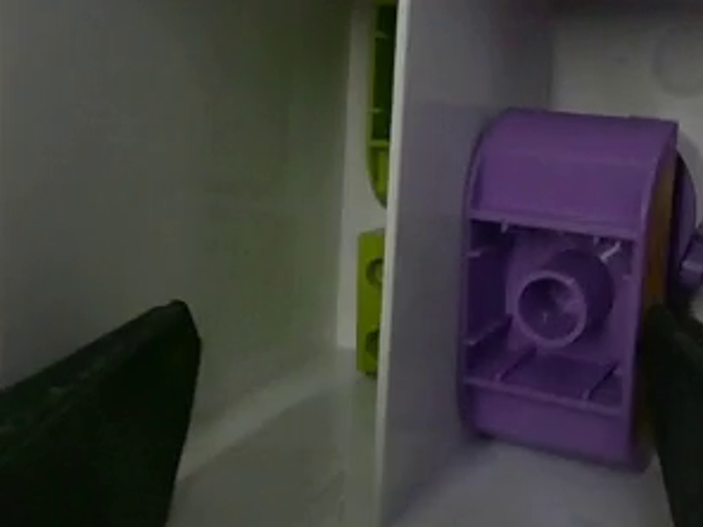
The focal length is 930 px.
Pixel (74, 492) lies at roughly 11 cm from the camera.
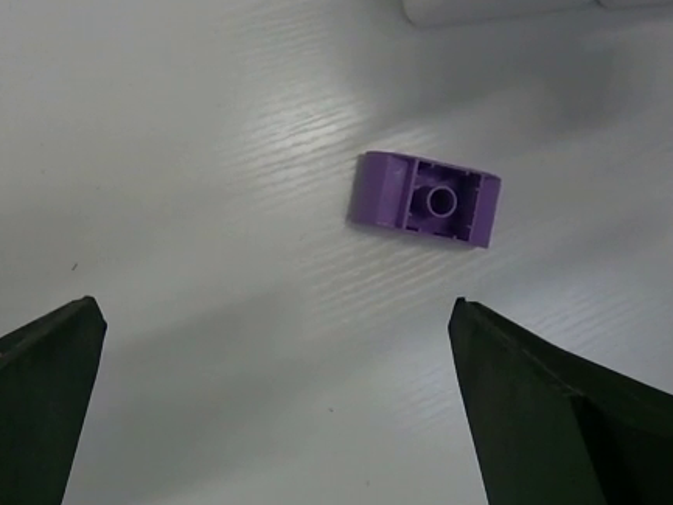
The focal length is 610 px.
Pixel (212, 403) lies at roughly 26 cm from the camera.
